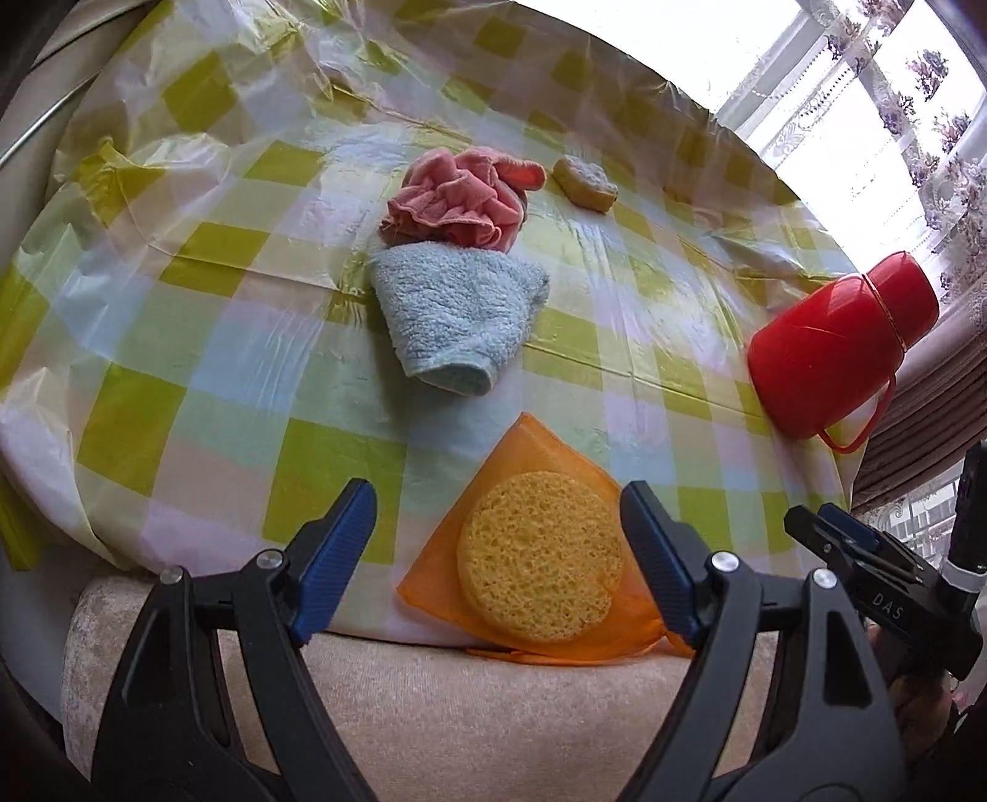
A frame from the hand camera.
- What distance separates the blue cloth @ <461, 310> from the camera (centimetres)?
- 17.2 cm
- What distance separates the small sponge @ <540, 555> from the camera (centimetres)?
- 14.8 cm
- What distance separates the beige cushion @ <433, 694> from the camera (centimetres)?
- 10.2 cm
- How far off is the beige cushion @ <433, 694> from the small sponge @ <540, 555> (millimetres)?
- 73 mm
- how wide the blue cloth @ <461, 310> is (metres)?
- 0.078 m
